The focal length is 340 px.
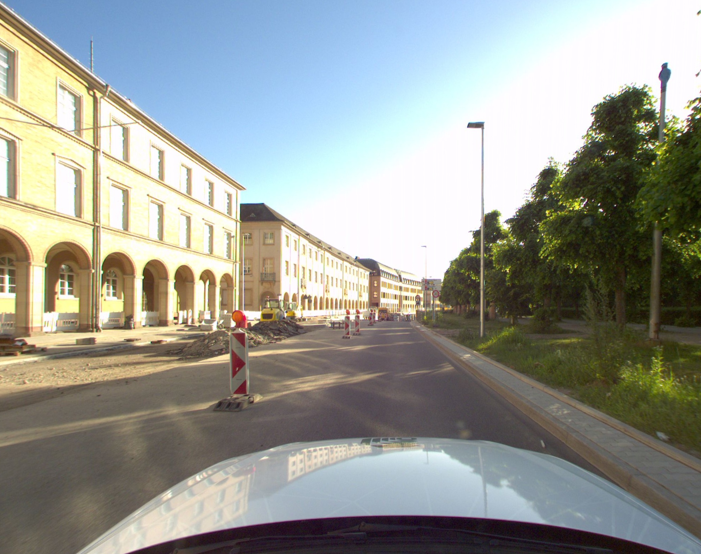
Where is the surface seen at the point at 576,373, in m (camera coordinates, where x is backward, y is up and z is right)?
(-5.60, -1.70, 4.04)

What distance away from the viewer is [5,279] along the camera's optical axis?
71.6ft

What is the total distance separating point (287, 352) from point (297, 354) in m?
0.70

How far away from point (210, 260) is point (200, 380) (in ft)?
84.7

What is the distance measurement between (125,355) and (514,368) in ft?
44.7

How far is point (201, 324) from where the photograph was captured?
2862 cm

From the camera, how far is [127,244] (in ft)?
75.4

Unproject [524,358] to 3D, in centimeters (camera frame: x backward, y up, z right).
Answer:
(-771, -192, 420)

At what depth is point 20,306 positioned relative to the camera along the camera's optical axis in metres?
19.9

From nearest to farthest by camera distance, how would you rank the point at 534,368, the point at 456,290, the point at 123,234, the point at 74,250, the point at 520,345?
the point at 534,368 < the point at 520,345 < the point at 74,250 < the point at 123,234 < the point at 456,290

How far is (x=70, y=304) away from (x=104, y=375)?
16.6 metres

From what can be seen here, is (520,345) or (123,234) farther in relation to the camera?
(123,234)

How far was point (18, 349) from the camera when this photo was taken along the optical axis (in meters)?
12.5

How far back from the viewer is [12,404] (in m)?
6.78

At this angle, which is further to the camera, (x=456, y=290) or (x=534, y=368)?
(x=456, y=290)

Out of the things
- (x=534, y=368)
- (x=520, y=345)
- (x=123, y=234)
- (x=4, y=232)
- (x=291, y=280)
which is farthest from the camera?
(x=291, y=280)

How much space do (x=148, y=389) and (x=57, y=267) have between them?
20068 mm

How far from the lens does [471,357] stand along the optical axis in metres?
9.26

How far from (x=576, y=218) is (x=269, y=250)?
41202 millimetres

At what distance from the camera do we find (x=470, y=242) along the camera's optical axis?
135 ft

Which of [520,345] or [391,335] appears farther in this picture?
[391,335]

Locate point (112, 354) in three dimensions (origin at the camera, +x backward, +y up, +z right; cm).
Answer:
(-1380, -298, -893)

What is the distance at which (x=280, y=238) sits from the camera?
48688 millimetres
